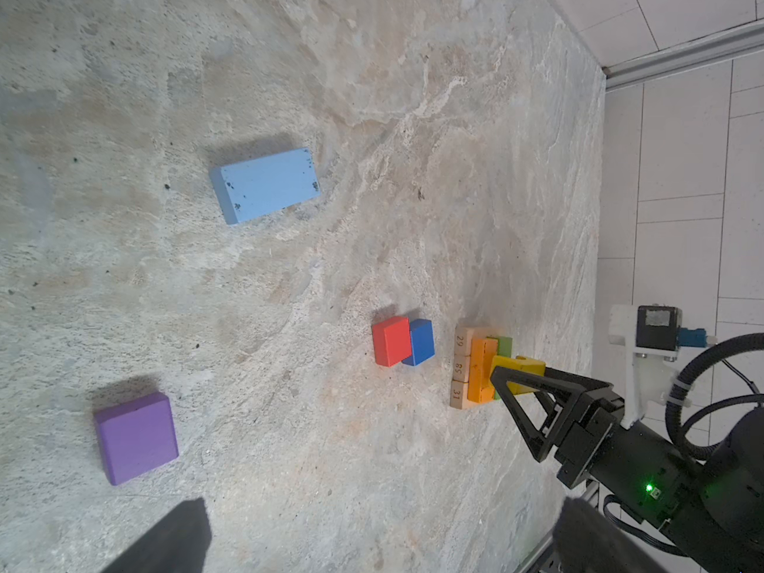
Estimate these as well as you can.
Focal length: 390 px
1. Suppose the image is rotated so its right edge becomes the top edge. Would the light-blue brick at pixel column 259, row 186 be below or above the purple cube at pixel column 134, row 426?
above
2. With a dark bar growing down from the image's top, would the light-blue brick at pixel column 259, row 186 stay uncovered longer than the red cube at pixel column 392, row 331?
no
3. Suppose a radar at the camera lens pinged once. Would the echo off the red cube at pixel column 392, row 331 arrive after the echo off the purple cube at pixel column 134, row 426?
yes
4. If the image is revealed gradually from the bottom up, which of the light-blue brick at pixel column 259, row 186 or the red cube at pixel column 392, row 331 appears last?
the light-blue brick
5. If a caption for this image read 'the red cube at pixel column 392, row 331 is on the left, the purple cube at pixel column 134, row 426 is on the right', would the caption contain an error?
yes
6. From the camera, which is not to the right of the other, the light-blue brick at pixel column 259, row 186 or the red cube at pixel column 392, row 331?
the light-blue brick
